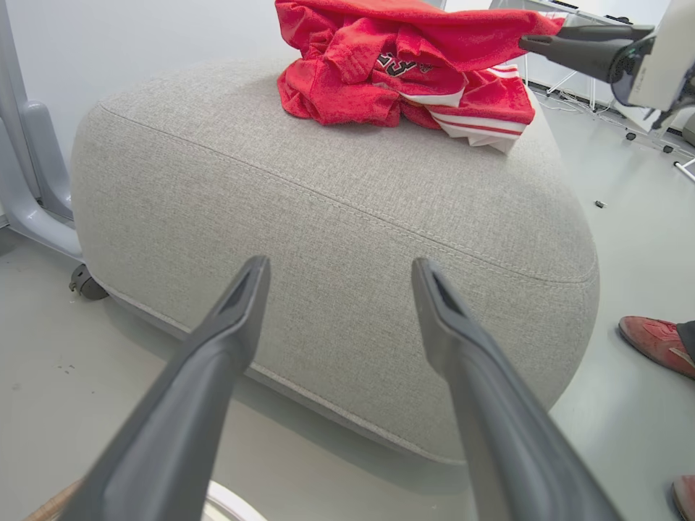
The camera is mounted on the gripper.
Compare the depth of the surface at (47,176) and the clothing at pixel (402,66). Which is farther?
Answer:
The surface at (47,176).
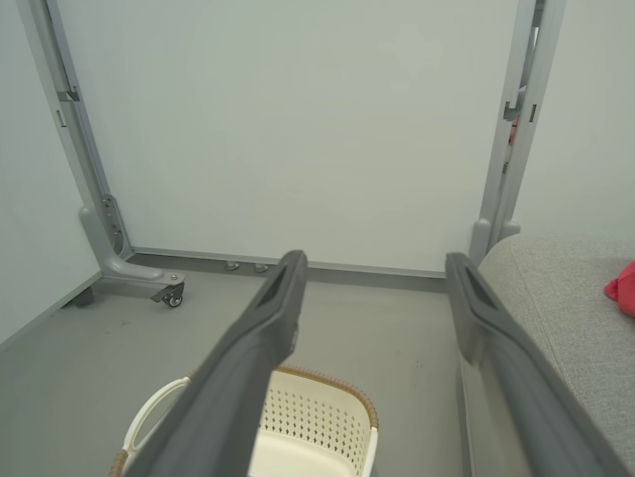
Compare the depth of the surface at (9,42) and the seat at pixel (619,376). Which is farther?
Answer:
The surface at (9,42).
